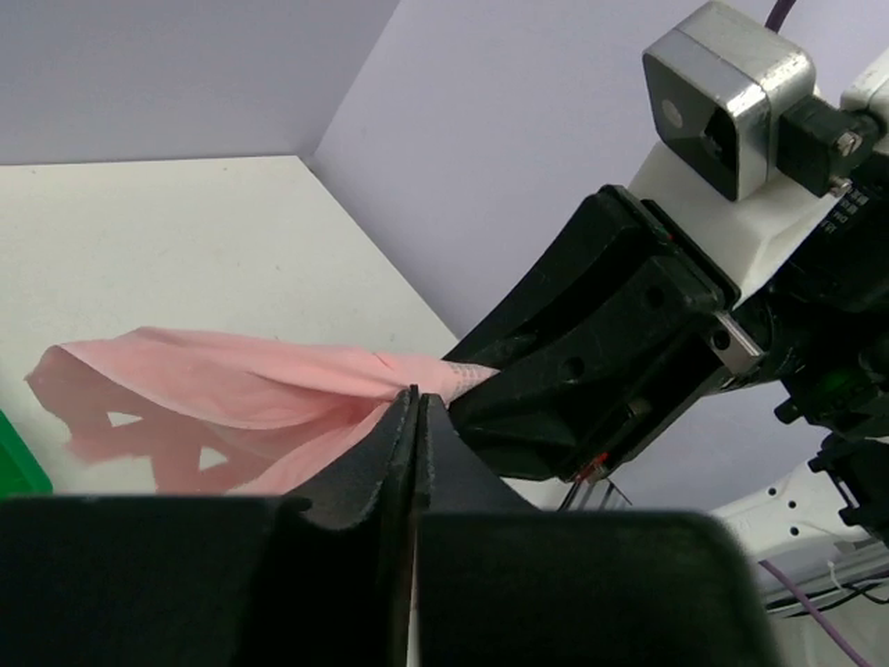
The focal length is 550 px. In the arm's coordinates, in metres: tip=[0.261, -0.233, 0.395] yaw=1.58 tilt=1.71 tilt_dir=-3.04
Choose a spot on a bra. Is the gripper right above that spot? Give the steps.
Bra: at (238, 405)
Where the gripper would land: below the picture
Gap right in the picture ≈ -0.040 m
Gap up in the picture ≈ 0.009 m
Picture right, in the arm's axes = (cos(yaw), sin(yaw)) = (cos(1.58), sin(1.58)) = (-0.009, 1.000)
Picture up, in the arm's axes = (-sin(yaw), cos(yaw)) = (-1.000, -0.009)
Move = gap right × picture right + gap up × picture up = -0.040 × (-0.009, 1.000) + 0.009 × (-1.000, -0.009) = (-0.009, -0.040) m
New position = tip + move = (0.261, -0.233) + (-0.009, -0.040) = (0.252, -0.273) m
Length of the move = √((-0.009)² + (-0.040)²) = 0.041 m
Lined up (within 0.02 m)? 0.041 ≥ 0.02, so no
